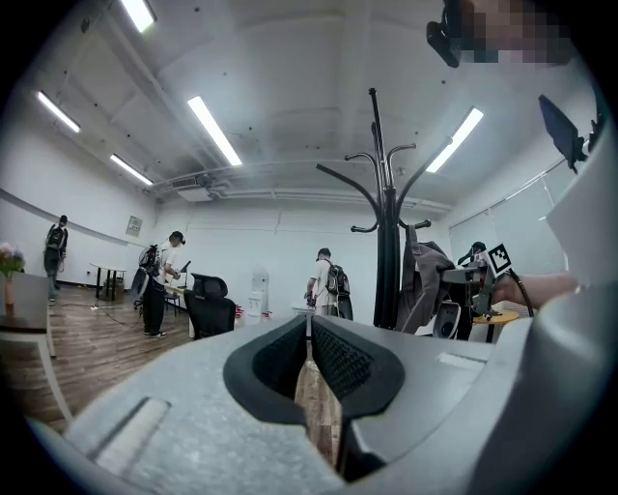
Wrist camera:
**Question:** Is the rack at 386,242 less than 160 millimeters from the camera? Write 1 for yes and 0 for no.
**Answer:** 0

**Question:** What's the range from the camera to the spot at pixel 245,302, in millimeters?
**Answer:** 2702 millimeters

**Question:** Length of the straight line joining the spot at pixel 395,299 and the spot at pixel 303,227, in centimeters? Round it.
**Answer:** 288 centimeters

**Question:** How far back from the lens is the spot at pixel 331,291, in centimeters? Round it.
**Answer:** 174 centimeters

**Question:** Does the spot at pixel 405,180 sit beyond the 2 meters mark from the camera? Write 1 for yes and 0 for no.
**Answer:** 1

